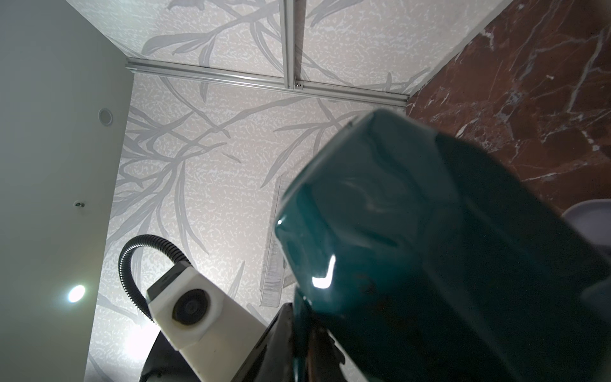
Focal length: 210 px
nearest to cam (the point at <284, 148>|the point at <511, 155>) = The point at <511, 155>.
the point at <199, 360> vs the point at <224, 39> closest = The point at <199, 360>.
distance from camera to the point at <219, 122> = 74.5 centimeters.
